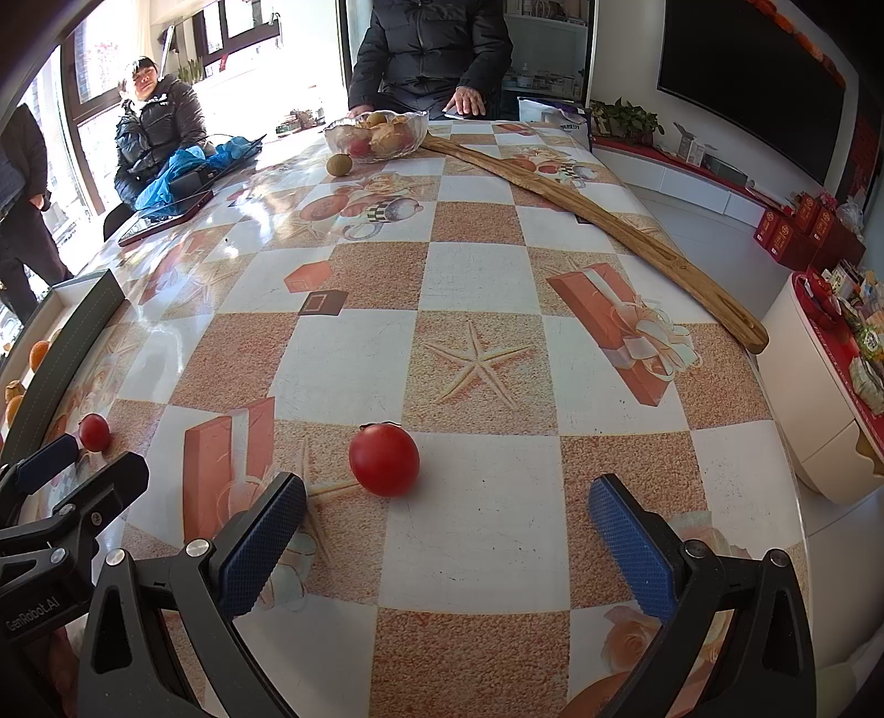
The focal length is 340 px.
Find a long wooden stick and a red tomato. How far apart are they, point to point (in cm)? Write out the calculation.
Long wooden stick: at (689, 275), depth ≈ 16.8 cm
Red tomato: at (385, 459), depth ≈ 10.1 cm
Gap across the image ≈ 19.3 cm
Depth gap = 16.8 − 10.1 = 6.7 cm
Straight-line distance = √(gap across the image² + depth gap²) = √(19.3² + 6.7²) = 20.4 cm
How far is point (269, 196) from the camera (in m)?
0.284
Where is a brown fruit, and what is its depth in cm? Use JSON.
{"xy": [338, 165], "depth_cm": 28.6}
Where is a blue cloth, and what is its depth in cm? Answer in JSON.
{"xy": [228, 151], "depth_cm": 36.3}
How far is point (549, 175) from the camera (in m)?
0.284
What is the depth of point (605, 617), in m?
0.082
